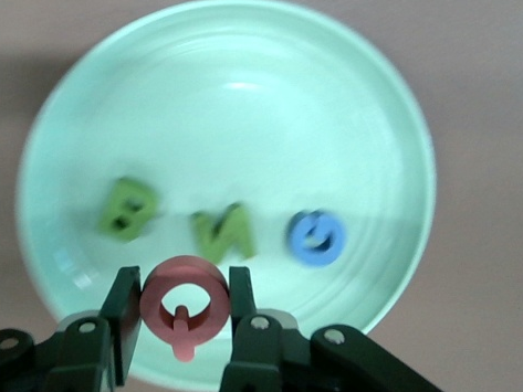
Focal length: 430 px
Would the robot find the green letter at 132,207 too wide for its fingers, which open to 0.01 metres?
Yes
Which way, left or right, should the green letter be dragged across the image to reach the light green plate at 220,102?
right
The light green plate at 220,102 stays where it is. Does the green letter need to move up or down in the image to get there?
up
